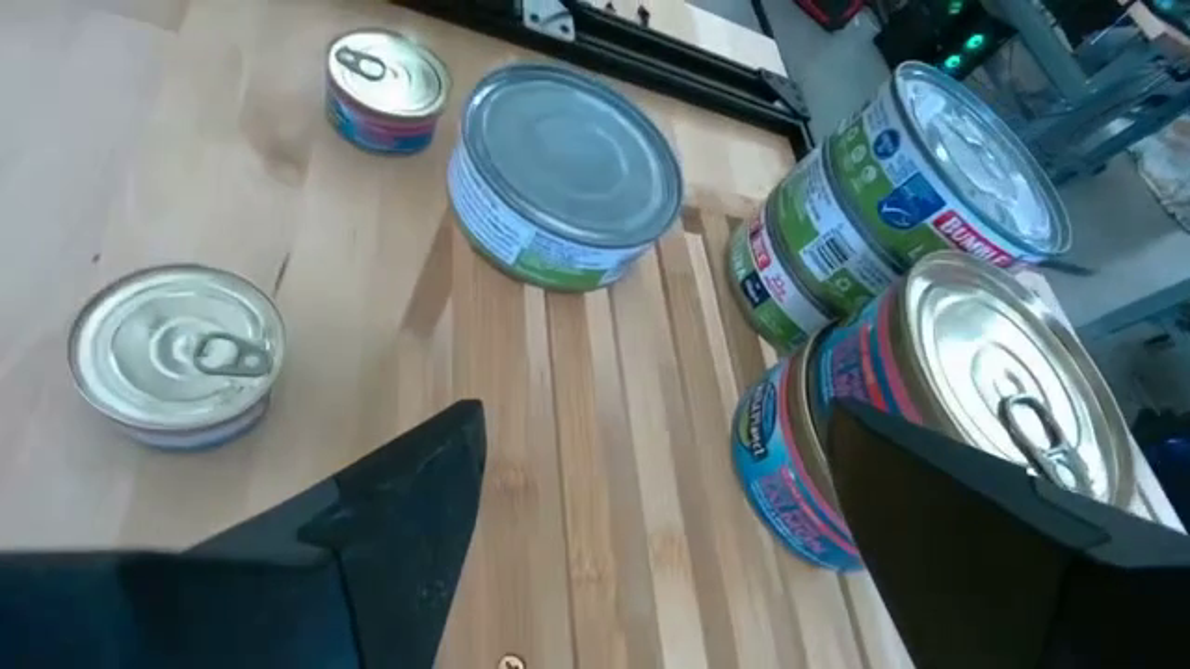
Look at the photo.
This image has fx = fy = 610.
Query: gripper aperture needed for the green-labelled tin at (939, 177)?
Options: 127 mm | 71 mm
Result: 71 mm
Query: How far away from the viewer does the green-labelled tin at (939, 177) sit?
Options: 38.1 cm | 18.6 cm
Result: 18.6 cm
